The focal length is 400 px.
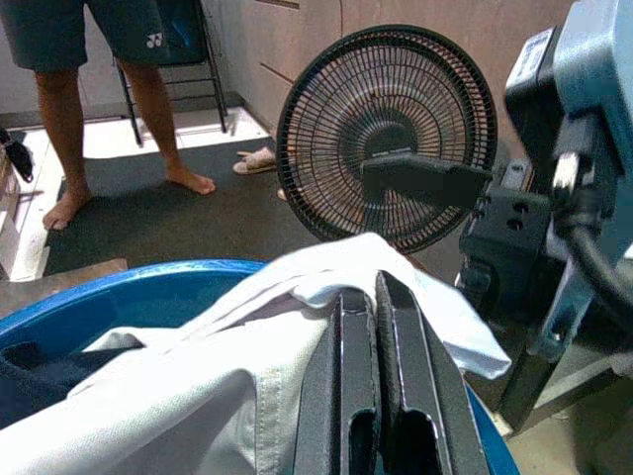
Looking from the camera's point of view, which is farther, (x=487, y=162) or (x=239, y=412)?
(x=487, y=162)

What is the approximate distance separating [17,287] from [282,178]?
0.82m

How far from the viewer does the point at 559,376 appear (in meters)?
0.73

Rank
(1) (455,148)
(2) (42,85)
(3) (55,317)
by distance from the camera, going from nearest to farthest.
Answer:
(3) (55,317), (1) (455,148), (2) (42,85)

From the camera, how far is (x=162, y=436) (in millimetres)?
104

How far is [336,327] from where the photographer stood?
0.09m

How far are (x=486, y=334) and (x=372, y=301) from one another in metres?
0.06

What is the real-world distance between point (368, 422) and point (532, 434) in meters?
0.92

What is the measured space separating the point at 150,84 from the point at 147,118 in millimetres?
110

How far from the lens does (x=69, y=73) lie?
3.642ft

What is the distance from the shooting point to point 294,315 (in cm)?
10.4

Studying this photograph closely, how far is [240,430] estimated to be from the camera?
0.329 feet

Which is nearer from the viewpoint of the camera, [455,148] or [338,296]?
[338,296]

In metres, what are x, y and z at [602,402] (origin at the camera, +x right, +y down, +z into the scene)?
(0.602, 0.354, 0.874)

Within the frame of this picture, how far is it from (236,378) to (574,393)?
2.942 feet

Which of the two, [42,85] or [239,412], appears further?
[42,85]

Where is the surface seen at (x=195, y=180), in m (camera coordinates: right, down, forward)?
(-0.429, -0.192, 1.381)

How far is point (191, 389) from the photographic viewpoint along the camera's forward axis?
96 millimetres

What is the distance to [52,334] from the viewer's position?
0.25 m

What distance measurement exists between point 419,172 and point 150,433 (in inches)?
6.17

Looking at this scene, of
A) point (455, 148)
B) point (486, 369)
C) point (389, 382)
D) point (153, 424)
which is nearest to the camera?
point (389, 382)

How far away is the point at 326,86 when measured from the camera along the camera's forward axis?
55.2cm

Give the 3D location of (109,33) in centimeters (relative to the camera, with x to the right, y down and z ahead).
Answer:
(-58.1, -55.9, 110.9)
